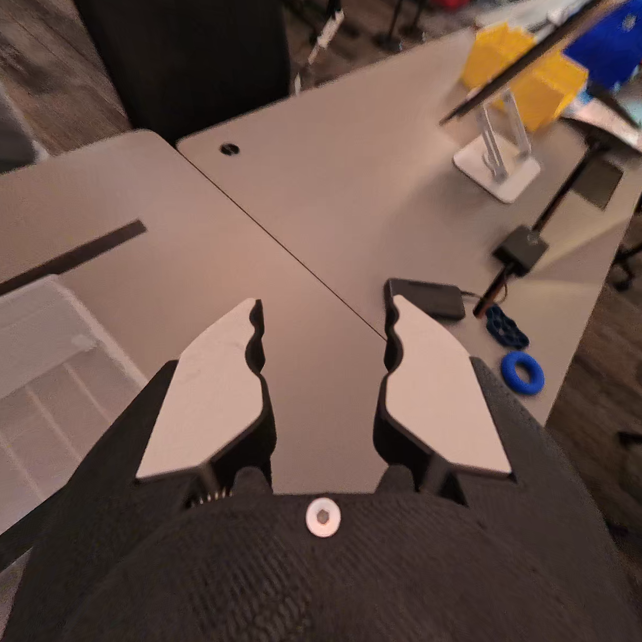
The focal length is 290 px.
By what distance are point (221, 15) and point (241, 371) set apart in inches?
32.30

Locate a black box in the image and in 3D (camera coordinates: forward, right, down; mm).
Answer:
(427, 299), at (453, 168, -35)

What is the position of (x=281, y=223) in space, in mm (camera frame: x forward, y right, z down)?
(485, -65, -165)

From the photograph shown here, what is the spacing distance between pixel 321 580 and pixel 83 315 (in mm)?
278

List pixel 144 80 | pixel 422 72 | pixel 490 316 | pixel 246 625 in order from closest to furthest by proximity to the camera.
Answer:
pixel 246 625 → pixel 490 316 → pixel 144 80 → pixel 422 72

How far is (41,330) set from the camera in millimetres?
267

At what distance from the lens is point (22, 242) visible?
1.160ft

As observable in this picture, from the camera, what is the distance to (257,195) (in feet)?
1.638

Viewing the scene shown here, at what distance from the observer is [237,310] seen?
11.8 centimetres

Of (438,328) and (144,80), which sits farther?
(144,80)

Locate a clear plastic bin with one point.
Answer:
(39, 363)

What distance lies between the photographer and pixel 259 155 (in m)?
0.543

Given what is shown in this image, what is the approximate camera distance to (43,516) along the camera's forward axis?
0.215 m

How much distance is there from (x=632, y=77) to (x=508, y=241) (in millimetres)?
1303

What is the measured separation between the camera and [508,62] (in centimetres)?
71.6

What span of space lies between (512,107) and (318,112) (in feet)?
1.480

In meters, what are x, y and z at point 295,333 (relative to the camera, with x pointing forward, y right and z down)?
(0.375, -0.032, 0.015)

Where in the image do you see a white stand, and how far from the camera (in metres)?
[498, 172], 0.629 metres

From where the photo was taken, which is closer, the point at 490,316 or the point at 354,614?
the point at 354,614

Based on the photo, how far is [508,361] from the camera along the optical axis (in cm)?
44.2
